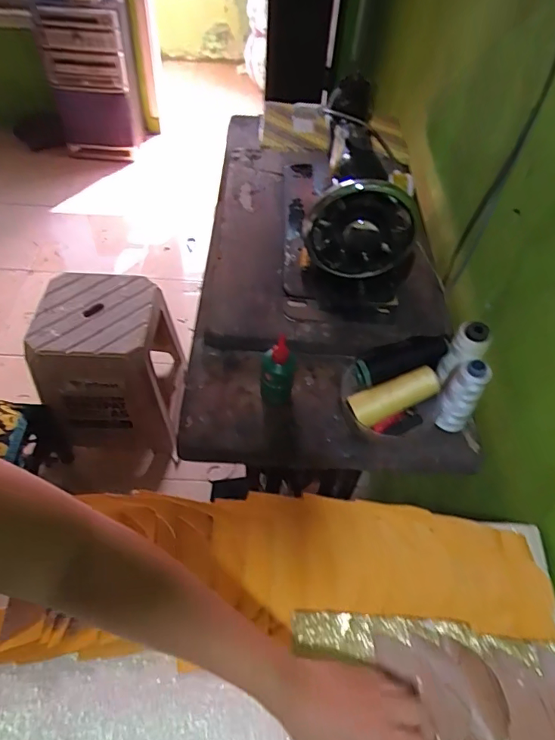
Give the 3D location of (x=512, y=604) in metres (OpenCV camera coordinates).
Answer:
(0.243, 0.242, 0.510)

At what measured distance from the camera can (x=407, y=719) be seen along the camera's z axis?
1.292 ft

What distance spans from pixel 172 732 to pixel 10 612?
0.651 feet

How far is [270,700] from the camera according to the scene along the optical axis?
1.228 feet

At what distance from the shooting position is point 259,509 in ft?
1.775

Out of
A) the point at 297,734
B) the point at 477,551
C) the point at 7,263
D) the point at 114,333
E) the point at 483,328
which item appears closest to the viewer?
the point at 297,734

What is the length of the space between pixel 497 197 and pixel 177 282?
59.30 inches

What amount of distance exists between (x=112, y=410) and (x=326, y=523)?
886 millimetres

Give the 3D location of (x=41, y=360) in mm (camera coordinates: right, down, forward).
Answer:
(-555, -22, 1164)

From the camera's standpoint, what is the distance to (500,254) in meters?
0.709

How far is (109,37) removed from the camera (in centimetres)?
218.4

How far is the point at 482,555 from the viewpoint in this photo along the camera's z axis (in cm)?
53.1

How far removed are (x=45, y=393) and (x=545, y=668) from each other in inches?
45.51

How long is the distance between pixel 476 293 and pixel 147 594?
2.103 ft

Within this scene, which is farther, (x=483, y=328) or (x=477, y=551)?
(x=483, y=328)

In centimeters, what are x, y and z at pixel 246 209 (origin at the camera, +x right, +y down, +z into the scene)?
(-5.6, -28.7, 88.6)

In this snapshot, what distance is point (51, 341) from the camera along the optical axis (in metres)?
1.156

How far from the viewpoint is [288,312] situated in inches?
29.95

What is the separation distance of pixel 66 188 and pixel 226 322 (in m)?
1.999

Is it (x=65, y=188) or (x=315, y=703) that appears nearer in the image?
(x=315, y=703)

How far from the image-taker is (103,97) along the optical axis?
7.559 ft

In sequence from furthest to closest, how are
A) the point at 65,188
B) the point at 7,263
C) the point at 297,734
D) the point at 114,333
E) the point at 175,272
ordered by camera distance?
1. the point at 65,188
2. the point at 175,272
3. the point at 7,263
4. the point at 114,333
5. the point at 297,734

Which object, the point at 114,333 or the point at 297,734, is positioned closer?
the point at 297,734
